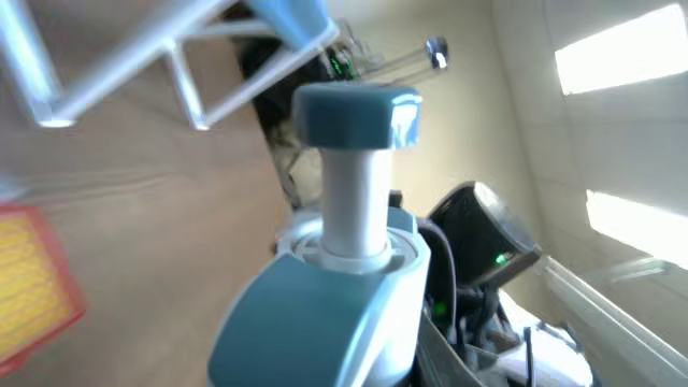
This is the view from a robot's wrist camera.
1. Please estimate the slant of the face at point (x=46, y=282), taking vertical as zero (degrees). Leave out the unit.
90
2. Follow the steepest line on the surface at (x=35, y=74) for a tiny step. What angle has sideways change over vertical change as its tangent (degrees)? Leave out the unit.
87
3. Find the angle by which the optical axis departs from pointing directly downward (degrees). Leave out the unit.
83
